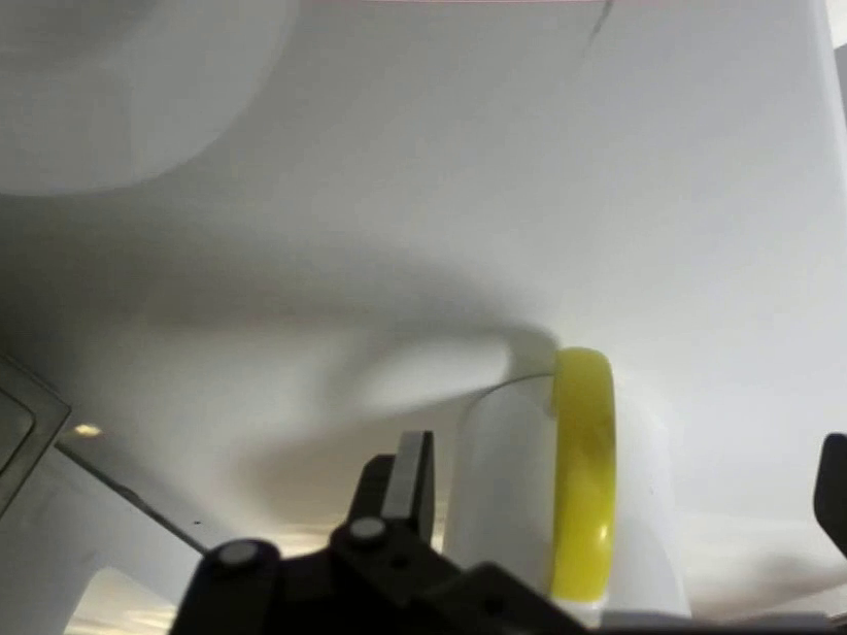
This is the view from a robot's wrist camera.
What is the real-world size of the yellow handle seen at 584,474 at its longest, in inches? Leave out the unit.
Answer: 2.8
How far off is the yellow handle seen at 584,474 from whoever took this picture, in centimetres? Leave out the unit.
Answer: 17.9
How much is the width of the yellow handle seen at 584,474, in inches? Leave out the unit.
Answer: 0.6
